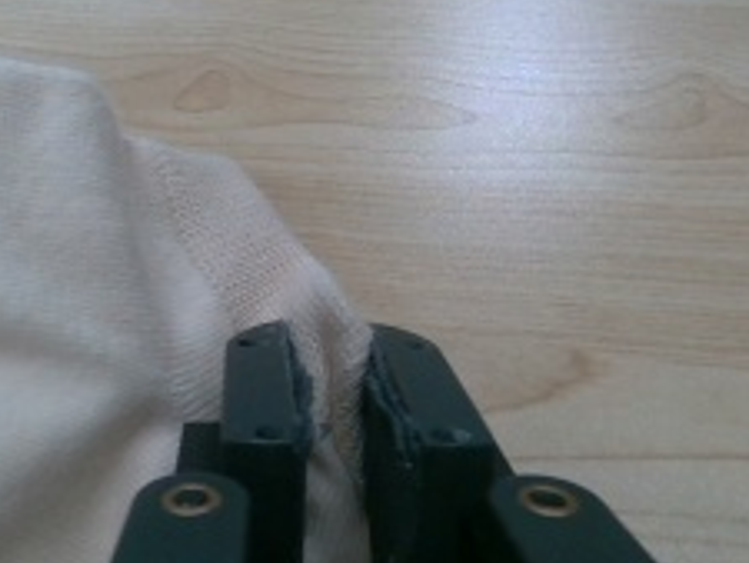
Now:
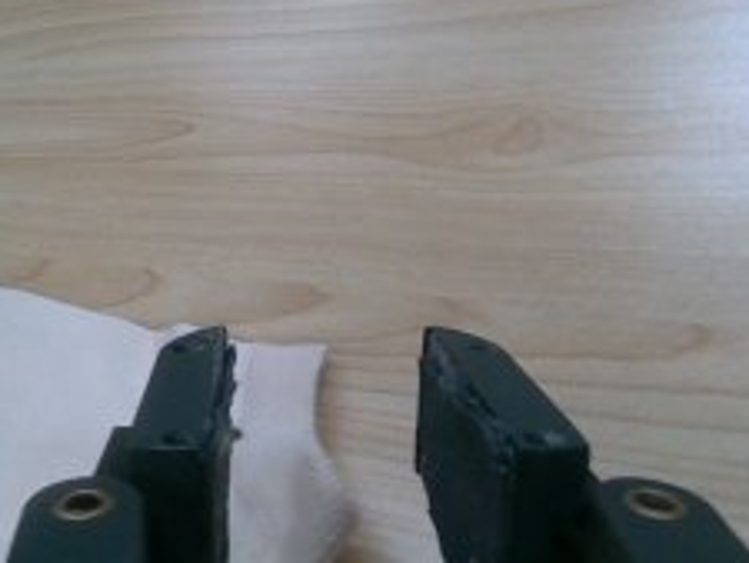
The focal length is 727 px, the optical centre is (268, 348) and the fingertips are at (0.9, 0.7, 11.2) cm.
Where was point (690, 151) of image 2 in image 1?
[381, 123]
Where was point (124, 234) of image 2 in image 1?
out of view
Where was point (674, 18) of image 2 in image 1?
out of view
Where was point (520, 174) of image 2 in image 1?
[201, 136]
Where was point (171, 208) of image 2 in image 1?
out of view
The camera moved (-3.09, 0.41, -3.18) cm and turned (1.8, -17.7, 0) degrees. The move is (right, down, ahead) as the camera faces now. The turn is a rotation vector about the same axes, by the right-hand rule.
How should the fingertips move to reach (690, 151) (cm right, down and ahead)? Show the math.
Match in image 1: (381, 123)
Lens distortion: small
Without the rotation = (381, 123) rotated by (-1.8, 17.7, 0) degrees = (629, 126)
Shift in x = 629 - 690 = -61 px
Pixels from centre = 629 - 268 = 361 px
Depth = (focal length * move right - pixels from centre * move ahead) / shift = (727 * (-3.09) - 361 * (-3.18)) / (-61) = (-2246.43 - (-1147.98)) / (-61) = -1098.45 / (-61) = 18.0 cm
Right of the camera ≈ 10.6 cm
Down from the camera ≈ -4.9 cm
Offset = (right, down, depth) - fingertips = (10.6, -4.9, 18.0) - (0.9, 0.7, 11.2) = (9.7, -5.6, 6.8) cm
Between the fingers? no
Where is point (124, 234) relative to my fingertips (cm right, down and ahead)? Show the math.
Match in image 1: out of view, so can't triangulate
Depth by eye ≈ 21.8 cm
Right of the camera = (x - centre x) * depth / focal length = (124 - 268) * 21.8 / 727 = -4.3 cm
Down from the camera = (y - centre y) * depth / focal length = (234 - 348) * 21.8 / 727 = -3.4 cm
Offset = (right, down, depth) - fingertips = (-4.3, -3.4, 21.8) - (0.9, 0.7, 11.2) = (-5.2, -4.1, 10.6) cm
Between the fingers? no
